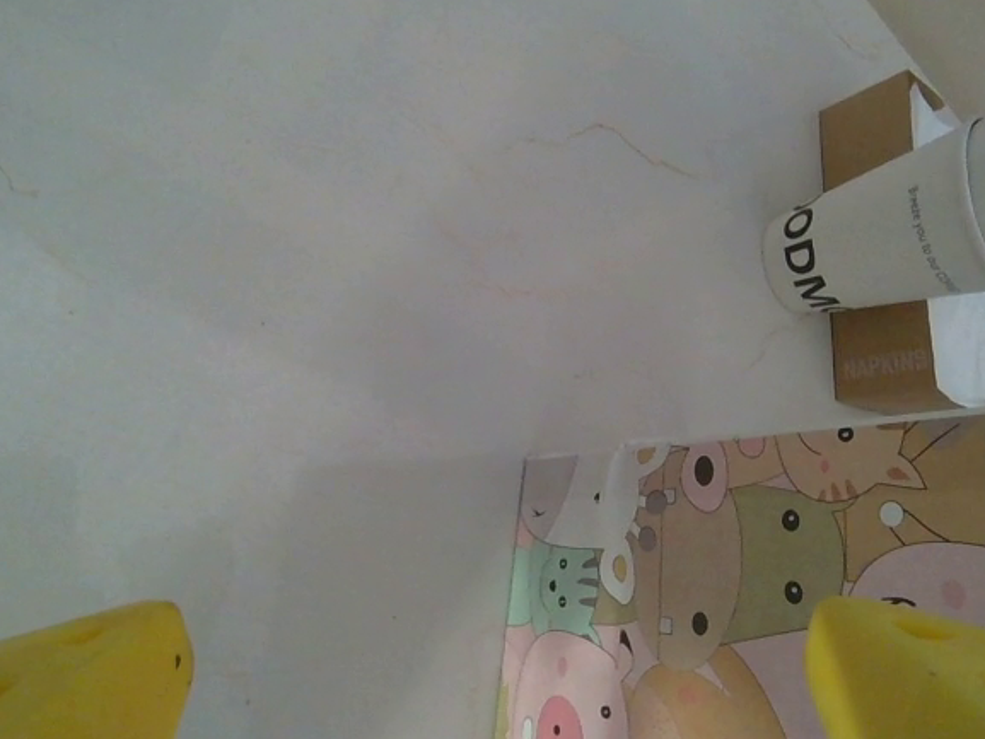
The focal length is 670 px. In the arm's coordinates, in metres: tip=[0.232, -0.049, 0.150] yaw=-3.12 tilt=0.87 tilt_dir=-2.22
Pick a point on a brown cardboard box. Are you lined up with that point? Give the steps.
Brown cardboard box: pixel (885, 374)
Spot straight below the gripper: (227, 573)
Error right in the picture ≈ 0.359 m
Error up in the picture ≈ 0.096 m
Picture right, in the arm's axes = (cos(yaw), sin(yaw)) = (cos(-3.12), sin(-3.12)) = (-1.000, -0.022)
Picture up, in the arm's axes = (-sin(yaw), cos(yaw)) = (0.022, -1.000)
Move = error right * picture right + error up * picture up = 0.359 * (-1.000, -0.022) + 0.096 * (0.022, -1.000) = (-0.357, -0.104) m
Target = tip + move = (0.232, -0.049) + (-0.357, -0.104) = (-0.125, -0.153) m
Distance to move = sqrt((-0.357)^2 + (-0.104)^2) = 0.372 m
Lined up (within 0.02 m)? 0.372 >= 0.02, so no
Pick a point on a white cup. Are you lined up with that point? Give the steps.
White cup: pixel (891, 238)
Spot straight below the gripper: (227, 573)
Error right in the picture ≈ 0.286 m
Error up in the picture ≈ 0.150 m
Picture right, in the arm's axes = (cos(yaw), sin(yaw)) = (cos(-3.12), sin(-3.12)) = (-1.000, -0.022)
Picture up, in the arm's axes = (-sin(yaw), cos(yaw)) = (0.022, -1.000)
Move = error right * picture right + error up * picture up = 0.286 * (-1.000, -0.022) + 0.150 * (0.022, -1.000) = (-0.283, -0.156) m
Target = tip + move = (0.232, -0.049) + (-0.283, -0.156) = (-0.051, -0.205) m
Distance to move = sqrt((-0.283)^2 + (-0.156)^2) = 0.323 m
Lined up (within 0.02 m)? 0.323 >= 0.02, so no
